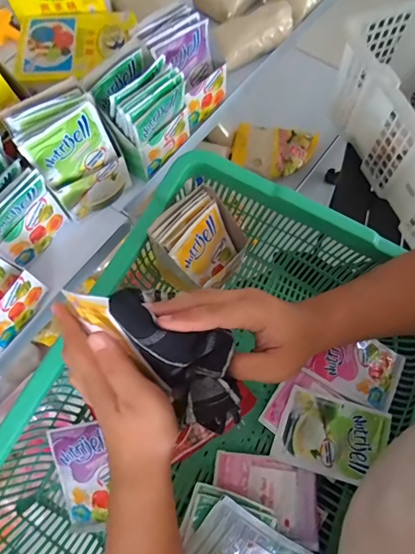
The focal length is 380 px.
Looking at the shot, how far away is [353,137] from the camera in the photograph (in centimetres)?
62.1

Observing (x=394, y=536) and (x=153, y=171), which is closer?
(x=394, y=536)

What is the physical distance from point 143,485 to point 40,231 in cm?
28.2

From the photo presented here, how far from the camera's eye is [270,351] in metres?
0.295

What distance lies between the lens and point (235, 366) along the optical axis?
0.289 metres

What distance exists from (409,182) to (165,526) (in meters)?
0.504

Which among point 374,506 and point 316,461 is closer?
point 374,506

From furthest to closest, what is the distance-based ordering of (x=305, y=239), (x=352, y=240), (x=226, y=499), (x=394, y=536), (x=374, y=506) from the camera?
(x=305, y=239) → (x=352, y=240) → (x=226, y=499) → (x=374, y=506) → (x=394, y=536)

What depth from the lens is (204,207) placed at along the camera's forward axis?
1.345 feet

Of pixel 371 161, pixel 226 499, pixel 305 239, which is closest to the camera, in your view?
pixel 226 499

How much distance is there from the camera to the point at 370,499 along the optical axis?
306 millimetres

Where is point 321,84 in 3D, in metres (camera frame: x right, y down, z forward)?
(0.294, -0.495, 0.952)

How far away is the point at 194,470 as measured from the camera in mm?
407

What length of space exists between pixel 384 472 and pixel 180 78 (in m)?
0.415

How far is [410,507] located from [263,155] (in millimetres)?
816

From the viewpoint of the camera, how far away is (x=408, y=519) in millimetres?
263

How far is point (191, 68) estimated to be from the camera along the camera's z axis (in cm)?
45.7

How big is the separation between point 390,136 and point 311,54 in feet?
1.627

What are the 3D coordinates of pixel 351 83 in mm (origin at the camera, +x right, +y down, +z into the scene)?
(213, -287, 548)

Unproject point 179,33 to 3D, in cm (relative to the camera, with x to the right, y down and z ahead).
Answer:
(-3.2, -27.3, 41.9)

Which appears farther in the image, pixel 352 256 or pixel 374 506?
pixel 352 256

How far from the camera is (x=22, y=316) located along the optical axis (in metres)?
0.389

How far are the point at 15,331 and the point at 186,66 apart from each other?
35.5 cm
